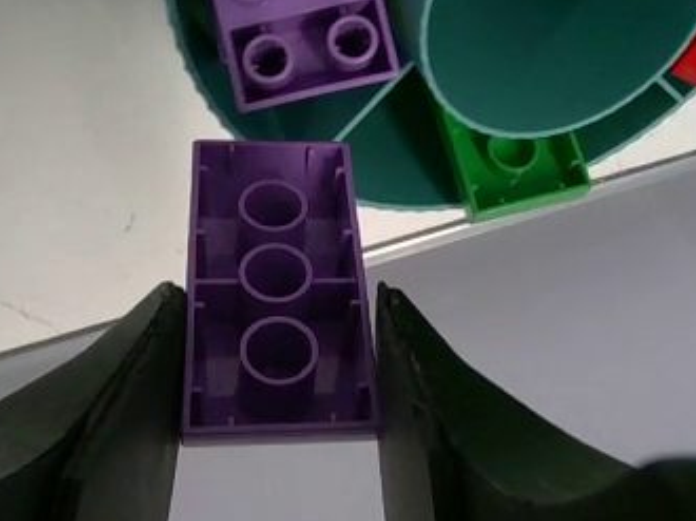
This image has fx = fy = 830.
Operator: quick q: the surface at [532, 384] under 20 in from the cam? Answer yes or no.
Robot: yes
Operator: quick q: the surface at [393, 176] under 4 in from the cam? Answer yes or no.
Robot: no
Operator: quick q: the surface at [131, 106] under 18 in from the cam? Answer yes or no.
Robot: yes
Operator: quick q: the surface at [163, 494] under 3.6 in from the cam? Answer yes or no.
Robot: no
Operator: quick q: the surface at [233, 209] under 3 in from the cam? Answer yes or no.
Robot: no
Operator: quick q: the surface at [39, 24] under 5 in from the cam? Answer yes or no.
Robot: no
